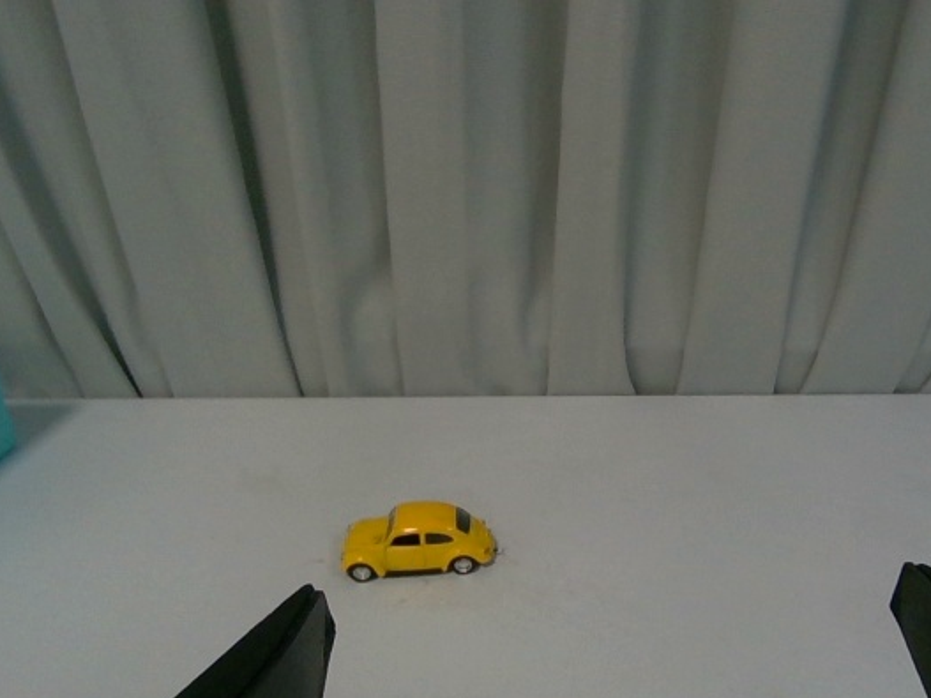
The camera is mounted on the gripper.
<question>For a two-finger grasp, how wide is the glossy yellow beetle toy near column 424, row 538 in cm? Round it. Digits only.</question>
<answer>5</answer>
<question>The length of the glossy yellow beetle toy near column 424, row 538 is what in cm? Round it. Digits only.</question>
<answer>10</answer>
